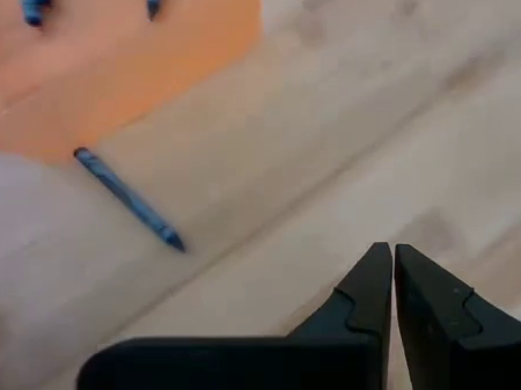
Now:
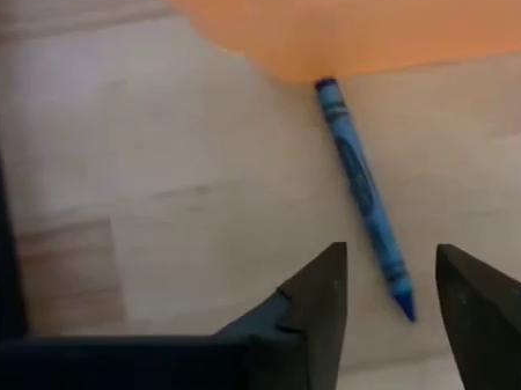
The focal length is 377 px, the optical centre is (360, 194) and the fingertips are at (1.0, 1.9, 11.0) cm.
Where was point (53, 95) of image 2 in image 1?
out of view
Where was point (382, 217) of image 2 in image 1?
[139, 202]
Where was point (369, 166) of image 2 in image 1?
[124, 181]
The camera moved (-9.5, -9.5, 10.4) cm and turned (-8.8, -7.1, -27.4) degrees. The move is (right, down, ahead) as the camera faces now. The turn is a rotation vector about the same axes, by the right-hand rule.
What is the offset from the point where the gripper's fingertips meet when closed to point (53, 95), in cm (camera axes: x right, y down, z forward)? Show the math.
Match in image 1: out of view, so can't triangulate
Estimated depth ≈ 13.4 cm
Right of the camera ≈ -11.1 cm
Down from the camera ≈ -3.6 cm
Offset = (right, down, depth) - fingertips = (-11.1, -3.6, 13.4) - (1.0, 1.9, 11.0) = (-12.1, -5.5, 2.4) cm
If I closed now, would that point be between the fingertips? no
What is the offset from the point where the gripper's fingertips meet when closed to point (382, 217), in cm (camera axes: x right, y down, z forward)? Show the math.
Match in image 1: (139, 202)
Lens distortion: small
Without the rotation = (139, 202) rotated by (8.8, 7.1, 27.4) degrees = (224, 58)
Shift in y = 58 - 217 = -159 px
Pixels from centre = 58 - 194 = -136 px
Depth = (focal length · move down - pixels from centre · move ahead) / shift = (377 · (-9.5) - (-136) · 10.4) / (-159) = (-3581.5 - (-1414.4)) / (-159) = -2167.1 / (-159) = 13.6 cm
Right of the camera = (x - centre x) · depth / focal length = (382 - 360) · 13.6 / 377 = 0.8 cm
Down from the camera = (y - centre y) · depth / focal length = (217 - 194) · 13.6 / 377 = 0.8 cm
Offset = (right, down, depth) - fingertips = (0.8, 0.8, 13.6) - (1.0, 1.9, 11.0) = (-0.2, -1.1, 2.6) cm
If I closed now, would that point be between the fingertips? no
